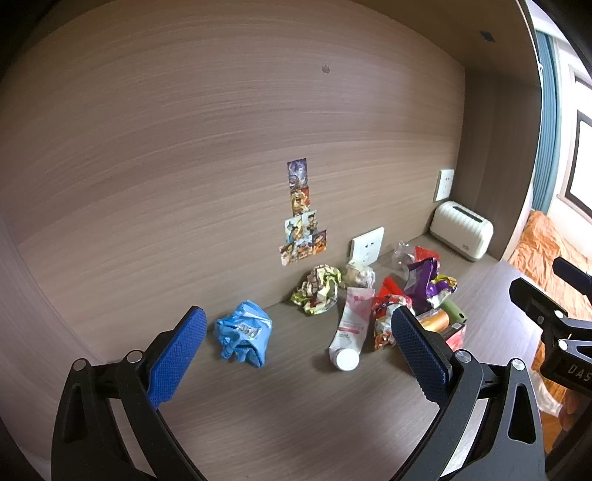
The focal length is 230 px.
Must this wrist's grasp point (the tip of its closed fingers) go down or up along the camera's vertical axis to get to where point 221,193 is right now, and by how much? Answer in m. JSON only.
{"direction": "up", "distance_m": 0.100}

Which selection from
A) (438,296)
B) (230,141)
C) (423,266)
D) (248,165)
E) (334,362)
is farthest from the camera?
(423,266)

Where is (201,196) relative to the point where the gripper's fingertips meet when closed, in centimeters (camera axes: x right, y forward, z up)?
(-10.8, 10.9, 9.5)

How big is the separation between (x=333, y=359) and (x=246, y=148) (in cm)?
29.6

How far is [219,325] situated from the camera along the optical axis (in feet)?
0.963

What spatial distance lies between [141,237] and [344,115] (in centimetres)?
30.5

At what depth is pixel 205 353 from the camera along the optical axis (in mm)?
317

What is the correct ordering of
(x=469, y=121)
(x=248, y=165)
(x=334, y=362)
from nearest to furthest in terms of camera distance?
(x=248, y=165) < (x=334, y=362) < (x=469, y=121)

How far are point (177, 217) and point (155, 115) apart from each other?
12.0 centimetres

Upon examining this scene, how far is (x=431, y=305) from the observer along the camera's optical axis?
317mm

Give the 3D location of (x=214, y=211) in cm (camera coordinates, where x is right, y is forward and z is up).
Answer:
(-9.8, 25.8, 4.5)

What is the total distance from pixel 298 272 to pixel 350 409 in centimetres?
23.5

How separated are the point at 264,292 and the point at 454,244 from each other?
0.489 metres

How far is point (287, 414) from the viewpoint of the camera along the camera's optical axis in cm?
24.2

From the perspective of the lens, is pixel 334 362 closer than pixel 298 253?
Yes

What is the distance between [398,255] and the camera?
45.6cm

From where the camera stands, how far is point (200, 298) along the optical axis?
0.312 m

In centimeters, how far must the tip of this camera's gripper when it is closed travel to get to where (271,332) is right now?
24.6

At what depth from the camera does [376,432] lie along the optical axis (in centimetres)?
20.9

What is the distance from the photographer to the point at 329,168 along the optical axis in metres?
0.306

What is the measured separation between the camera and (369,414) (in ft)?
0.759

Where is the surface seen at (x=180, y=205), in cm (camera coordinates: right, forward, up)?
(-13.2, 23.2, 4.9)

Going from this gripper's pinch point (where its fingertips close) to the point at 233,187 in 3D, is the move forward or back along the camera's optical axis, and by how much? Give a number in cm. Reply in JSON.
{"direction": "forward", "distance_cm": 12.4}

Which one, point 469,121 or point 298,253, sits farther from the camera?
point 469,121

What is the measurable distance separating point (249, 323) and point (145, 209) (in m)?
0.201

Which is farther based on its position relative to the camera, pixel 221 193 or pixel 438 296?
pixel 438 296

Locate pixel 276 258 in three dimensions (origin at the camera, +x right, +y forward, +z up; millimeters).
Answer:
(-31, 346, -14)
